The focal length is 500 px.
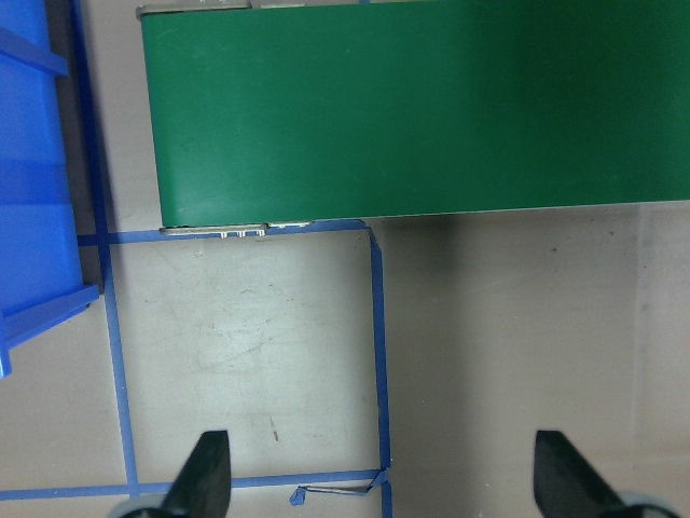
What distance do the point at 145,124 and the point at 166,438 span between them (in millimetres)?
286

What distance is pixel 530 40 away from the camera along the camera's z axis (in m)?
0.360

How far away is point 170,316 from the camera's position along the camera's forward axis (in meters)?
0.452

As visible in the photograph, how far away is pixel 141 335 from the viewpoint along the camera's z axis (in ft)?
1.491

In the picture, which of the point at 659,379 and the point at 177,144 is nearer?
the point at 177,144

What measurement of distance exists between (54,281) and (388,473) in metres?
0.340

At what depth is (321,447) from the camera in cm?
47.4

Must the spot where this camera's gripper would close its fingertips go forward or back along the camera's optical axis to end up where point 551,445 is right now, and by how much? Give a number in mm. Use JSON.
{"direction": "back", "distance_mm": 25}

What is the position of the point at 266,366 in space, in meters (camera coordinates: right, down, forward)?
(-0.075, 0.097, 0.461)

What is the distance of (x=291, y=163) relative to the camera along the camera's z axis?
0.368m

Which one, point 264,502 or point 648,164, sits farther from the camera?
point 264,502

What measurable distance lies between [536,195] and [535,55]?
3.97 inches

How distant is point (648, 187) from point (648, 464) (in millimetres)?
284

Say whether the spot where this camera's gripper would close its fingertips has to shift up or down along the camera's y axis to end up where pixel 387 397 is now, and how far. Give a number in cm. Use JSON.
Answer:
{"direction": "down", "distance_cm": 7.0}

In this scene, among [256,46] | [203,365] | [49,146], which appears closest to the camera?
[256,46]

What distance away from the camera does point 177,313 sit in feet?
1.484

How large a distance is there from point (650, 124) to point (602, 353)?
0.695 ft

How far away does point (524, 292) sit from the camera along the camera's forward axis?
45.7 cm

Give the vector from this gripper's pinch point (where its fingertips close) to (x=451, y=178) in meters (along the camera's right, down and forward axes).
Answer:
(0.064, -0.119, 0.211)

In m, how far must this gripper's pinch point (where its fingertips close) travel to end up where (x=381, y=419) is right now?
0.325

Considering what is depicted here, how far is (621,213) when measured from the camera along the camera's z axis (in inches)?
17.66

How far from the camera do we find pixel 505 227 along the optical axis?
0.448 meters

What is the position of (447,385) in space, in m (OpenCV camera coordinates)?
(0.094, 0.117, 0.468)

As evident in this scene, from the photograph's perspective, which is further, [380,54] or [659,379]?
[659,379]

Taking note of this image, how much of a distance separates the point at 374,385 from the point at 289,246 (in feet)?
0.498

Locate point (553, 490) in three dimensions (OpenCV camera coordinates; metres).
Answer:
(0.054, 0.061, 0.132)

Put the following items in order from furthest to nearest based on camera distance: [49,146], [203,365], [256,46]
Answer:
1. [203,365]
2. [49,146]
3. [256,46]
